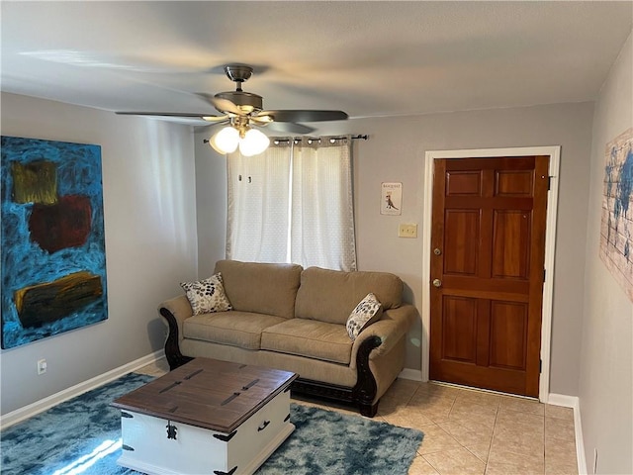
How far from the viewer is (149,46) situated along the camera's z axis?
7.14ft

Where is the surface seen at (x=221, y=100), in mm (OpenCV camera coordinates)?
(-502, -721, 2418)

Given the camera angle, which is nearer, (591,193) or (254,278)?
(591,193)

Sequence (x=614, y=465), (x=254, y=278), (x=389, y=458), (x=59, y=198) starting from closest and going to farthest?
(x=614, y=465)
(x=389, y=458)
(x=59, y=198)
(x=254, y=278)

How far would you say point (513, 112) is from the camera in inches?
145

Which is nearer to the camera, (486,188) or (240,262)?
(486,188)

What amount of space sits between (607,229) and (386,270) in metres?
2.15

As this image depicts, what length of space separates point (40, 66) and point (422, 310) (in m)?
3.34

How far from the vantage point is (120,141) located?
13.7 ft

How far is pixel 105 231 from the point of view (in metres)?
4.04

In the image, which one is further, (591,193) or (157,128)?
(157,128)

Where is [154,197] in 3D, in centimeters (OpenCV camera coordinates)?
(-160, -40, 454)

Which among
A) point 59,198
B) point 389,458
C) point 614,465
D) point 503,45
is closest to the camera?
point 614,465

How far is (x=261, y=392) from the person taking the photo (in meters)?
2.88

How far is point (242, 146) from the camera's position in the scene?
2623 mm

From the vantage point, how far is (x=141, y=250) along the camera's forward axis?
4.44 m

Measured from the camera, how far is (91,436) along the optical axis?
316cm

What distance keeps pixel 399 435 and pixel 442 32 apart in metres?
2.56

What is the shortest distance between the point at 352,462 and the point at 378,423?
553 millimetres

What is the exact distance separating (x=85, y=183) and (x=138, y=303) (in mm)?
1279

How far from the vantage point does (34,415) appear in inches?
137

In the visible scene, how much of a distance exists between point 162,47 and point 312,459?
98.6 inches

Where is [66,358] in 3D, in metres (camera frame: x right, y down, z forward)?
(-2.05, 1.00, 3.78)
